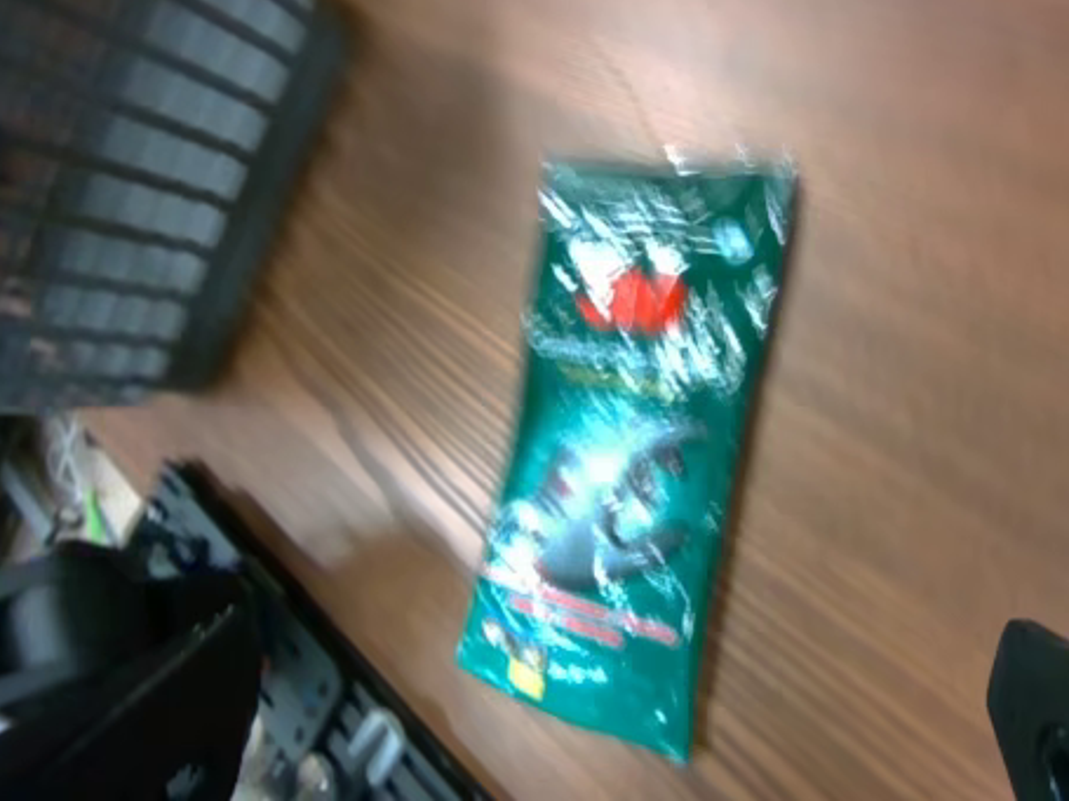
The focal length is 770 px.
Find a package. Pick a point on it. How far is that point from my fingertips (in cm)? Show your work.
Where the fingertips would meet: at (623, 655), depth ≈ 9.5 cm
Package: at (666, 236), depth ≈ 39.6 cm
Ahead = object depth - fingertip depth = 39.6 - 9.5 = 30.1 cm
Right of the fingertips ≈ 2.2 cm
Down from the fingertips ≈ -10.7 cm
Total distance = sqrt(ahead^2 + right^2 + down^2) = sqrt(30.1^2 + 2.2^2 + (-10.7)^2) = 32.0 cm
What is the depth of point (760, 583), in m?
0.359
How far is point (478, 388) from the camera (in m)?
0.452
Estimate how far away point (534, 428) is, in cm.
42.3
